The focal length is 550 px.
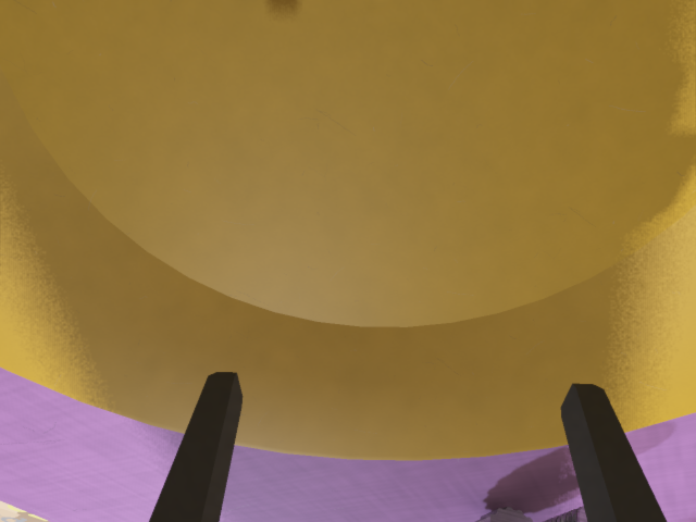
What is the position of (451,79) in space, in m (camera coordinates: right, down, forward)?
(0.018, -0.032, 0.098)

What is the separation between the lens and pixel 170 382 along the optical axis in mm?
157

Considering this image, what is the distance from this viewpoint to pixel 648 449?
20.9cm

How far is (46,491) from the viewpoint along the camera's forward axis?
0.854 ft

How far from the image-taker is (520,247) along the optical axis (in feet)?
0.420

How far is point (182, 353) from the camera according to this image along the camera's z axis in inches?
5.99

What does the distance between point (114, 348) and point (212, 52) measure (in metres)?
0.088

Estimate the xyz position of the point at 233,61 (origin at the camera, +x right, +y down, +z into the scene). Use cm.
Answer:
(-2.0, -3.5, 9.7)

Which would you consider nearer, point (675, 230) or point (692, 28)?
point (692, 28)

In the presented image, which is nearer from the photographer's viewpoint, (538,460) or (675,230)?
(675,230)

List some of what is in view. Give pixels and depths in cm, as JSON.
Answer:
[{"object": "plate", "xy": [352, 214], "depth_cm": 12.3}]

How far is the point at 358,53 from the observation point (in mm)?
95

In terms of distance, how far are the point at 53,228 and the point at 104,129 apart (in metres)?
0.030

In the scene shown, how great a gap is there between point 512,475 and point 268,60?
200 millimetres

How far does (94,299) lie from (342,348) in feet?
0.216

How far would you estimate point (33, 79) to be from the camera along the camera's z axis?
3.98 inches

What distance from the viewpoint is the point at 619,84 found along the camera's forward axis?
98mm

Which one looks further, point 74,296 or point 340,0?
point 74,296
